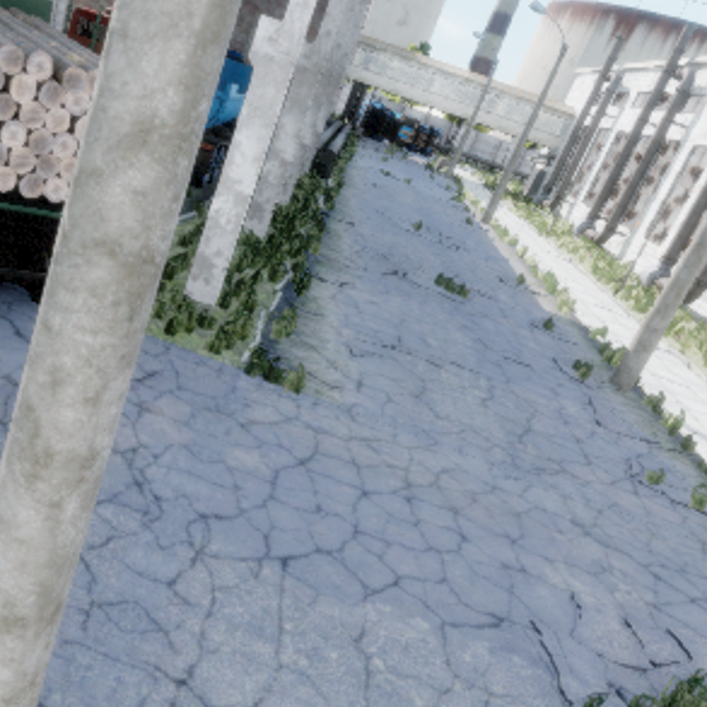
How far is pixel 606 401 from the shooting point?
18.1 meters

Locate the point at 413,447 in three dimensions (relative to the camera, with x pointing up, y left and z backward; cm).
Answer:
(-140, -78, -1161)

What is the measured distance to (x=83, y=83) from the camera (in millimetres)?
9118

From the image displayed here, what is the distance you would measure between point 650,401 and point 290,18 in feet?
39.0

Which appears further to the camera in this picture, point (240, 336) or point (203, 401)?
point (240, 336)

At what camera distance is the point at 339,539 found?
847cm

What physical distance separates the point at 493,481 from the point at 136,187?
9.80 meters

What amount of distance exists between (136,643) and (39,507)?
3496mm

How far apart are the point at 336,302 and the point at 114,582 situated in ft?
38.0

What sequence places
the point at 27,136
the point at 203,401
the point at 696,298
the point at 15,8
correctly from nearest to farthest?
the point at 27,136
the point at 203,401
the point at 15,8
the point at 696,298

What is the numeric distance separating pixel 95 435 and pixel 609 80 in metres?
63.3

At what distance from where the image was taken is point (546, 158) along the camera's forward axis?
230 feet

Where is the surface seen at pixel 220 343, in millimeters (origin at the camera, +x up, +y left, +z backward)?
(138, 2135, -11884)

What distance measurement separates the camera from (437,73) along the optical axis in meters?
68.3

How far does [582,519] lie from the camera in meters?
11.6

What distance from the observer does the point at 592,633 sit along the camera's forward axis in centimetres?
876

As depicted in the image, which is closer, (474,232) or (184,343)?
(184,343)

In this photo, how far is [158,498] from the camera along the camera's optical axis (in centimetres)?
775

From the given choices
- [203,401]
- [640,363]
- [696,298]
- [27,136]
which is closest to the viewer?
[27,136]

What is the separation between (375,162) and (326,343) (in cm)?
4162

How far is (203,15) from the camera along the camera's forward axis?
2.35m

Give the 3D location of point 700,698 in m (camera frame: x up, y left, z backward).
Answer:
(-3.30, -3.20, -7.96)

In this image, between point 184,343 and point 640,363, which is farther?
point 640,363
